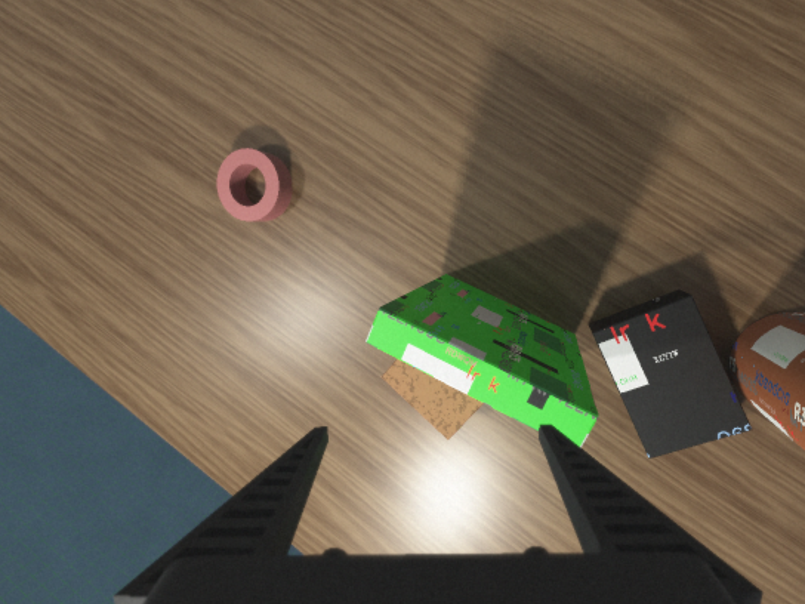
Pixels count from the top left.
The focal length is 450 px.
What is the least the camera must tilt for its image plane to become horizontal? 20°.
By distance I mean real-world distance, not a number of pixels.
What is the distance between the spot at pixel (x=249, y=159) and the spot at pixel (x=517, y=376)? 27 cm.
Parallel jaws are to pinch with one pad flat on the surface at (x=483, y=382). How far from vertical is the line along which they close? 0°.
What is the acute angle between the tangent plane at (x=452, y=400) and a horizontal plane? 0°.
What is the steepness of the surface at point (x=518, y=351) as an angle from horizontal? 90°.
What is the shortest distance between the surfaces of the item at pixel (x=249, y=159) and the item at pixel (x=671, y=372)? 24 cm.
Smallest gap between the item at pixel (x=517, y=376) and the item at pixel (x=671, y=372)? 1 cm.
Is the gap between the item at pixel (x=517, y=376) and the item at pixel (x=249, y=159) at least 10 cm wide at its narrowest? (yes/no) Yes.
